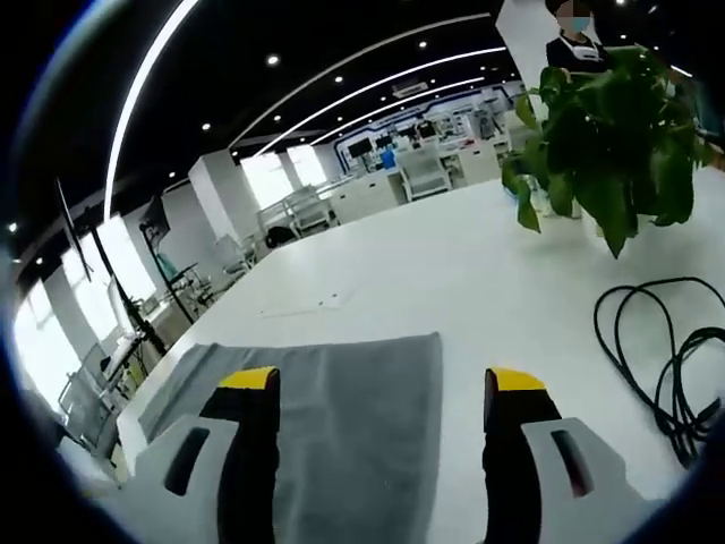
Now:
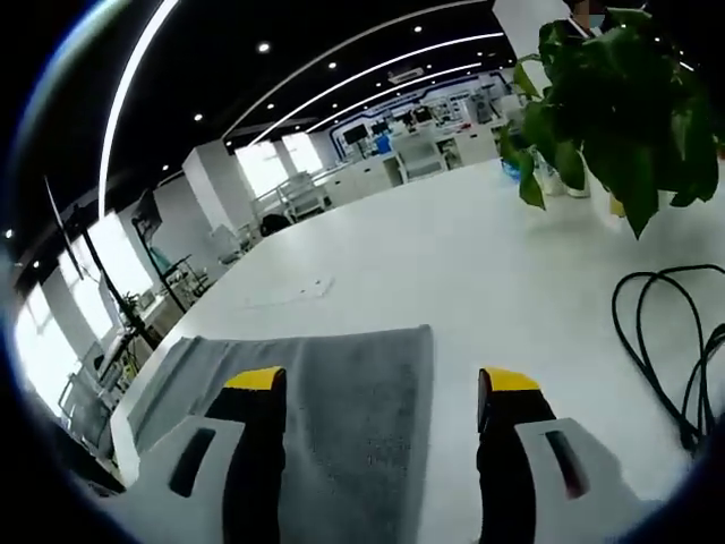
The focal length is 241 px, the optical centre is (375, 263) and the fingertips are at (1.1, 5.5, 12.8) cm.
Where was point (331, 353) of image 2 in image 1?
[351, 359]
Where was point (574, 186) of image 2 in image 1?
[563, 214]
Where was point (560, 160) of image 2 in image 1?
[552, 192]
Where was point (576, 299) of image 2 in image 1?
[565, 311]
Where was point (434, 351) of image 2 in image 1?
[444, 356]
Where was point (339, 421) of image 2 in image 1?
[358, 423]
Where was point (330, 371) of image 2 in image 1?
[350, 376]
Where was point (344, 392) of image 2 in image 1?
[363, 396]
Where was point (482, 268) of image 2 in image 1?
[482, 283]
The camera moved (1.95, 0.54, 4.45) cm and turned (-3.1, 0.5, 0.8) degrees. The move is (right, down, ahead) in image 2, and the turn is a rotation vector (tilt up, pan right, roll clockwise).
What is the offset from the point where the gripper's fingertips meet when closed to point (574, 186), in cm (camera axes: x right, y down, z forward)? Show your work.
Match in image 1: (563, 214)
Lens distortion: too large to triangulate
Depth ≈ 18.4 cm
Right of the camera ≈ 21.8 cm
Down from the camera ≈ -8.4 cm
From the fingertips = (right, down, depth) − fingertips = (21.8, -8.4, 18.4) − (1.1, 5.5, 12.8) = (20.7, -13.9, 5.6) cm
Would the fingertips close on that exact spot? no
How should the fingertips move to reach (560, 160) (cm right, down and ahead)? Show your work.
Match in image 1: (552, 192)
Lens distortion: too large to triangulate
Depth ≈ 18.9 cm
Right of the camera ≈ 20.5 cm
Down from the camera ≈ -11.5 cm
From the fingertips = (right, down, depth) − fingertips = (20.5, -11.5, 18.9) − (1.1, 5.5, 12.8) = (19.4, -17.0, 6.1) cm
Would the fingertips close on that exact spot? no
